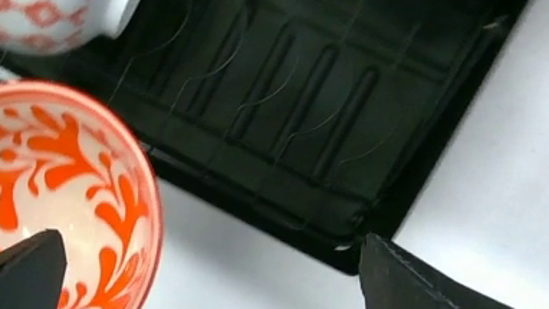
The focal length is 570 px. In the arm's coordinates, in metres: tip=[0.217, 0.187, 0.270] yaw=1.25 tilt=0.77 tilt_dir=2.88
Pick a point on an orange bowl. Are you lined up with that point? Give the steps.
Orange bowl: at (20, 160)
Going straight down, the gripper lands at: (244, 165)
Offset right in the image ≈ -0.093 m
Offset up in the image ≈ 0.014 m
Image right, in the arm's axes = (cos(yaw), sin(yaw)) = (cos(1.25), sin(1.25)) = (0.315, 0.949)
Image up, in the arm's axes = (-sin(yaw), cos(yaw)) = (-0.949, 0.315)
Move = offset right × image right + offset up × image up = -0.093 × (0.315, 0.949) + 0.014 × (-0.949, 0.315) = (-0.043, -0.084) m
Target = tip + move = (0.217, 0.187) + (-0.043, -0.084) = (0.174, 0.103) m
Distance to move = √((-0.043)² + (-0.084)²) = 0.094 m
Lined up (within 0.02 m)? 0.094 ≥ 0.02, so no
